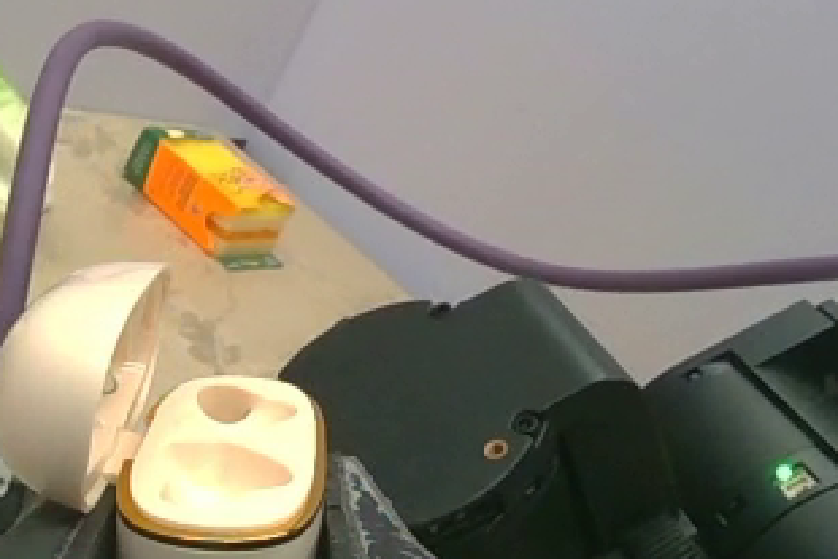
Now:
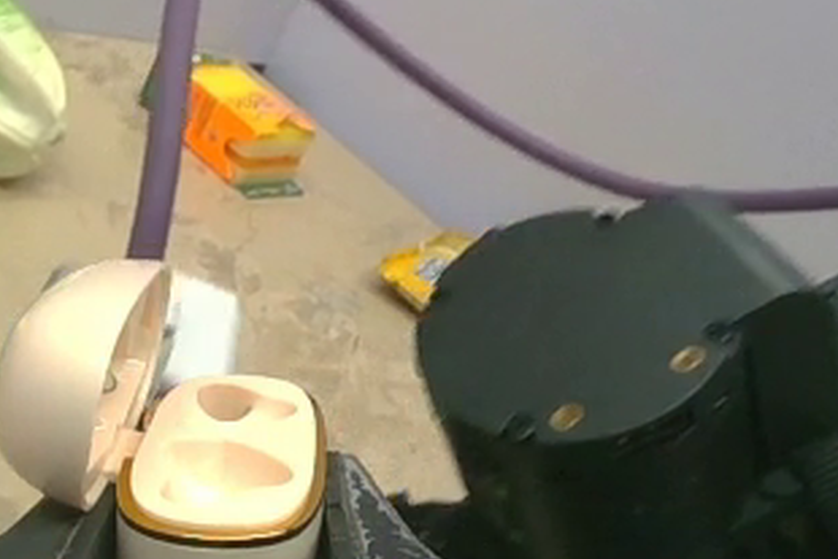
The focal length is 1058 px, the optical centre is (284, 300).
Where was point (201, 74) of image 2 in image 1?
[184, 149]
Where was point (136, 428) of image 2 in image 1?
moved
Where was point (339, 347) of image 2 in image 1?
hidden
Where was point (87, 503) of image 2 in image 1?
on the gripper
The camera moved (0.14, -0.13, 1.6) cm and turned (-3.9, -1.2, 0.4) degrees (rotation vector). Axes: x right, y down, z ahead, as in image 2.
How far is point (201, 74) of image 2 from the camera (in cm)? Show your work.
Match in image 1: (184, 149)
Lens distortion: small
Without the rotation = (184, 149) rotated by (3.9, 1.2, -0.4) degrees = (204, 76)
Disparity in x = 204 - 201 = 3 px, too small to triangulate
Estimated depth ~ 78.7 cm
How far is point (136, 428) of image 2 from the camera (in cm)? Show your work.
Match in image 1: it moved, so can't triangulate
Estimated depth ~ 12.3 cm
